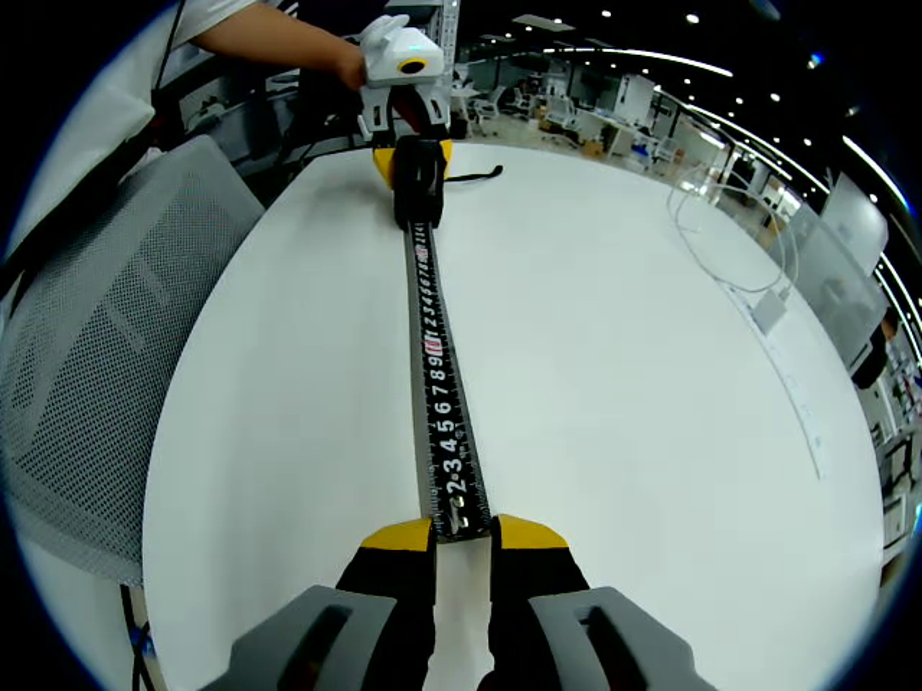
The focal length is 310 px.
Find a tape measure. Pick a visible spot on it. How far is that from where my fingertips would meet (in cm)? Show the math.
Where the fingertips would meet: pixel (474, 504), depth ~ 12.5 cm
Tape measure: pixel (447, 449), depth ~ 13.9 cm
Forward = object depth - fingertip depth = 13.9 - 12.5 = 1.4 cm
Right of the fingertips ~ -1.3 cm
Down from the fingertips ~ -2.2 cm
Total distance = sqrt(forward**2 + right**2 + down**2) = sqrt(1.4**2 + (-1.3)**2 + (-2.2)**2) = 2.9 cm
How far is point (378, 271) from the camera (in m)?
0.226
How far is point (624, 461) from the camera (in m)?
0.151
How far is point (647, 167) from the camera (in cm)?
302.0
